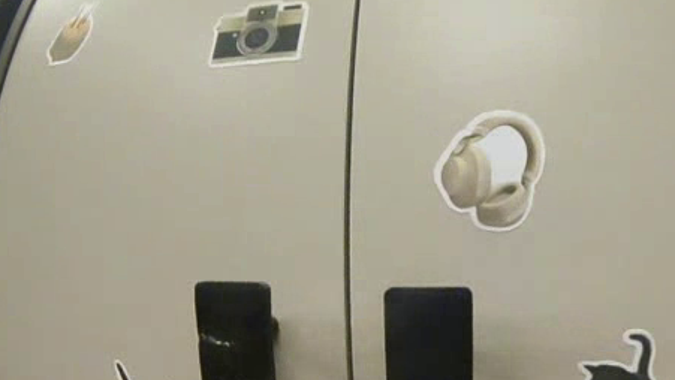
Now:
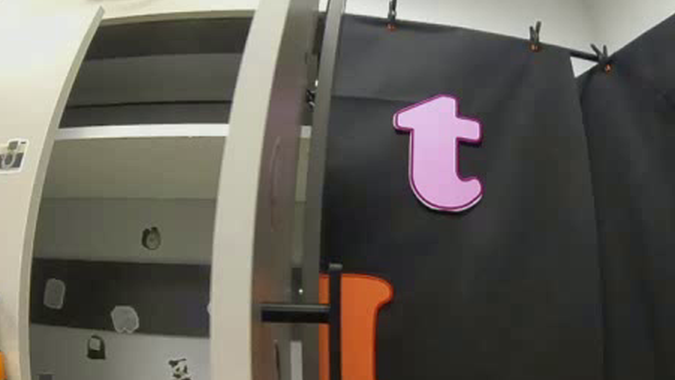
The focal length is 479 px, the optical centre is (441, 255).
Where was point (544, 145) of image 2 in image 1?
out of view
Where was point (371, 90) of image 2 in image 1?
hidden
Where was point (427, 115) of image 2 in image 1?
out of view
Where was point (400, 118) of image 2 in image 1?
hidden
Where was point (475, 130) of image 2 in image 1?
out of view
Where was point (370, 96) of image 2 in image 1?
hidden
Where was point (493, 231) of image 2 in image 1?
out of view
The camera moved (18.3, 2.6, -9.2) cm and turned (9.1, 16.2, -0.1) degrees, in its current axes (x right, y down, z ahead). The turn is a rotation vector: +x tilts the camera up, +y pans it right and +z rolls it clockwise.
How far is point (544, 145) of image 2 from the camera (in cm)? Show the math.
Same point in image 1: out of view, so can't triangulate
Depth ≈ 121.9 cm
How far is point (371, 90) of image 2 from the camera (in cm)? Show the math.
Same point in image 1: hidden, so can't triangulate
Depth ≈ 108.2 cm
